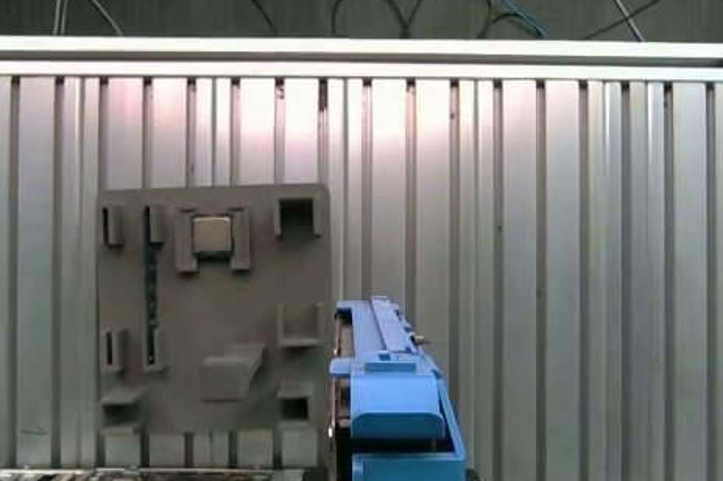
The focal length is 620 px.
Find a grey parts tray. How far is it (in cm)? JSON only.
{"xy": [212, 274], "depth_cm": 54.9}
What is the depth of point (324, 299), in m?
0.552
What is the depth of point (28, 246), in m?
0.556
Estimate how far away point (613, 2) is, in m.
1.427
